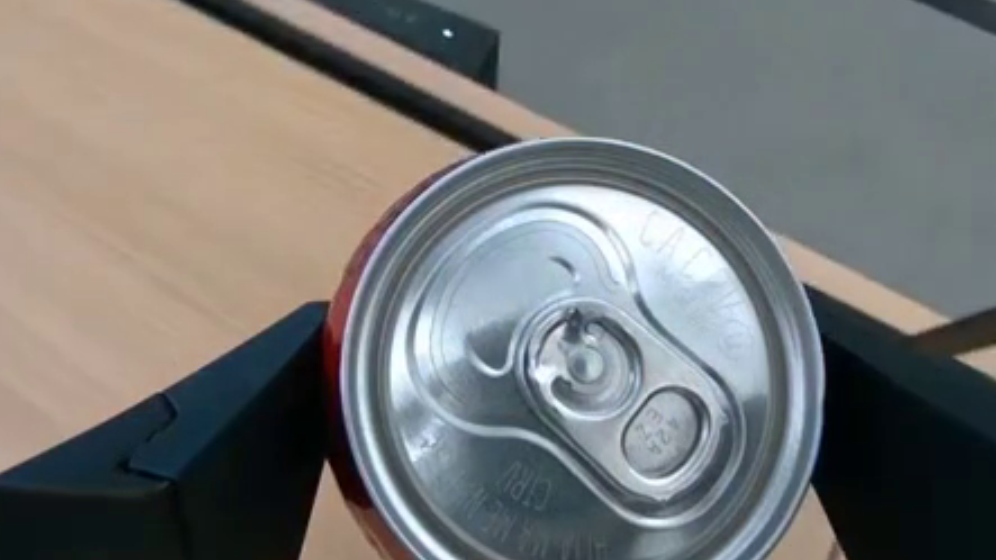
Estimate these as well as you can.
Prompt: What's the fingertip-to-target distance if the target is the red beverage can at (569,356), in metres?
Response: 0.025m

